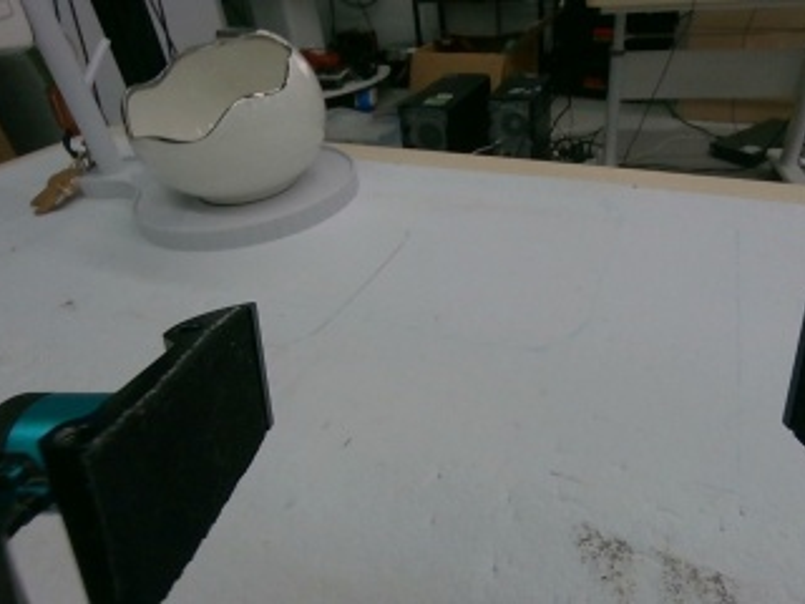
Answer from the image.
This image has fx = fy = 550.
Q: In the real world, how wide is the bowl in m? Return JSON.
A: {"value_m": 0.128}
Q: How far off is the bowl from whoever took this picture in m? Return JSON.
A: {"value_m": 0.336}
